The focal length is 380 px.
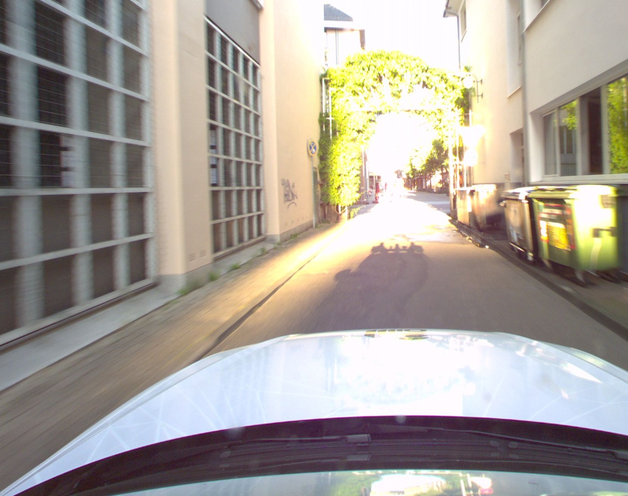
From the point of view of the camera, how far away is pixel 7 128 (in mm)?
3716

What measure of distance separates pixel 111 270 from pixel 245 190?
4008mm

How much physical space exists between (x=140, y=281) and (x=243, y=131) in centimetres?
535

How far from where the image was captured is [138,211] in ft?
18.4

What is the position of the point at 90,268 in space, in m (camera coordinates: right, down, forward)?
(-2.32, 0.17, 4.74)

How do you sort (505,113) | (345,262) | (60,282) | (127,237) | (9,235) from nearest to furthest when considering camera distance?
(9,235), (60,282), (127,237), (345,262), (505,113)

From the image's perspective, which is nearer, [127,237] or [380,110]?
[127,237]

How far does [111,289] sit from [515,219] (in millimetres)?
6068

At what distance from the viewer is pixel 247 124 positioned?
966cm

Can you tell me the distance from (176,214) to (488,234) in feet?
25.5

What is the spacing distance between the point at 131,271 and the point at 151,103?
7.24ft

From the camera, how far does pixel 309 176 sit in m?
13.4

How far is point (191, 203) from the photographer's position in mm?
5922

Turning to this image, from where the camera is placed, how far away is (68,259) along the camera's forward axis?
4532 millimetres

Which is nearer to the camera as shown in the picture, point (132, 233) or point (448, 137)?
point (132, 233)

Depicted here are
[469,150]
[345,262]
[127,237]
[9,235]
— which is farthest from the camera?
[469,150]

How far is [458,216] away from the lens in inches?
603

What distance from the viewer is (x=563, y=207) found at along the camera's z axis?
4.61m

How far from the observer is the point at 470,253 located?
312 inches

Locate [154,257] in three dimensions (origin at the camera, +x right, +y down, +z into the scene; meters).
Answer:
(-2.09, 0.08, 5.81)

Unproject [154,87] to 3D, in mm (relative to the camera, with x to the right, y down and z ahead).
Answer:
(-2135, -2190, 5462)

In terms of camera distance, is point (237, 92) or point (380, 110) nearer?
point (237, 92)

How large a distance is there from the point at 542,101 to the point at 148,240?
753cm
